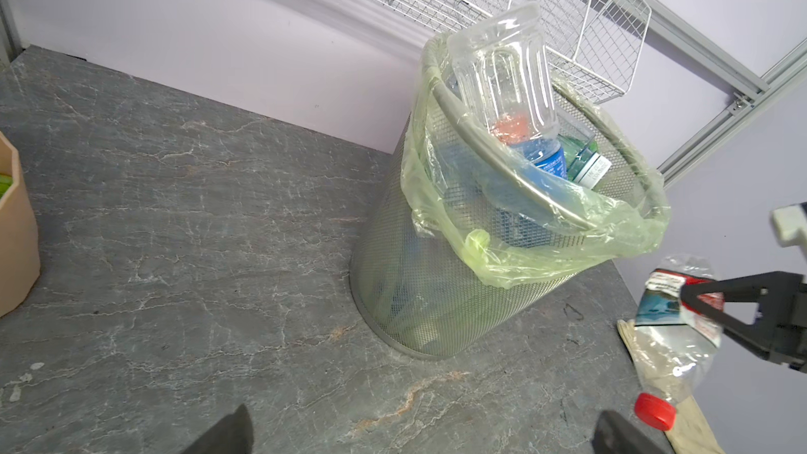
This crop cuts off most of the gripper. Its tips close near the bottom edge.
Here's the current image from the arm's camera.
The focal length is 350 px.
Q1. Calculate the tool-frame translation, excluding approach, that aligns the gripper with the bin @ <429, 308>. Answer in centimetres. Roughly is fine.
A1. right by 2 cm, down by 14 cm

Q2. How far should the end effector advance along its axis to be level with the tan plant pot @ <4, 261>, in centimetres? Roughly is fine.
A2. ~16 cm

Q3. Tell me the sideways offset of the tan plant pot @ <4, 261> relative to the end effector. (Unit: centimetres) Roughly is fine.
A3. left by 30 cm

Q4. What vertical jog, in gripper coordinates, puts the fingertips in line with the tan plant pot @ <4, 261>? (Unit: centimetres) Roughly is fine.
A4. down by 4 cm

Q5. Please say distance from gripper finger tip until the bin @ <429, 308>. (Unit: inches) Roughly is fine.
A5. ~11 in

